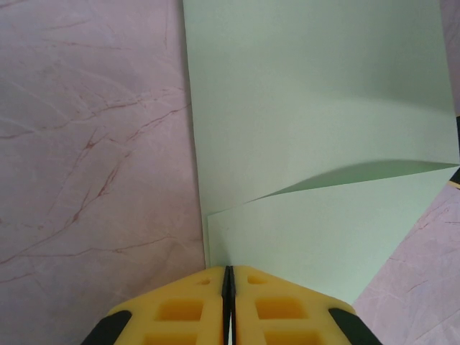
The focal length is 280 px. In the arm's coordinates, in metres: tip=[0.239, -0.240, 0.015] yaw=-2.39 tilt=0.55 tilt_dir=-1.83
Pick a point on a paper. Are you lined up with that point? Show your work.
Paper: at (317, 93)
Where the gripper would land: (226, 278)
Gap right in the picture: about 0.033 m
Gap up in the picture: about 0.061 m
Picture right, in the arm's axes = (cos(yaw), sin(yaw)) = (cos(-2.39), sin(-2.39)) = (-0.731, -0.683)
Picture up, in the arm's axes = (-sin(yaw), cos(yaw)) = (0.683, -0.731)
Move = gap right * picture right + gap up * picture up = 0.033 * (-0.731, -0.683) + 0.061 * (0.683, -0.731) = (0.018, -0.067) m
Target = tip + move = (0.239, -0.240) + (0.018, -0.067) = (0.257, -0.307) m
Distance to move = sqrt(0.018^2 + (-0.067)^2) = 0.069 m
Lined up (within 0.02 m)? 0.069 >= 0.02, so no
